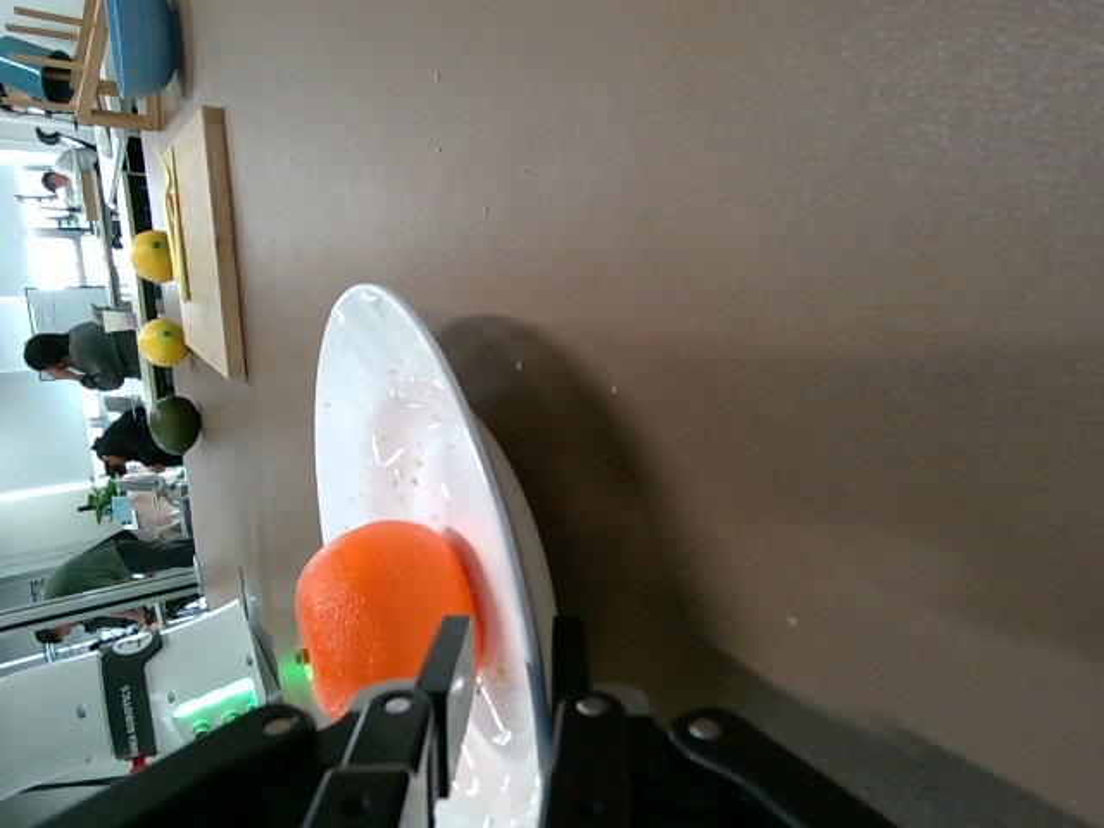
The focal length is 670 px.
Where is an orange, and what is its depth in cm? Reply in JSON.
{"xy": [376, 590], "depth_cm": 20.1}
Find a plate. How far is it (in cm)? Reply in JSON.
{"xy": [404, 452], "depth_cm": 26.2}
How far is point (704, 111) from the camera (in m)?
0.14
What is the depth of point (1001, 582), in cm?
10.7
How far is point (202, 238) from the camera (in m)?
0.64
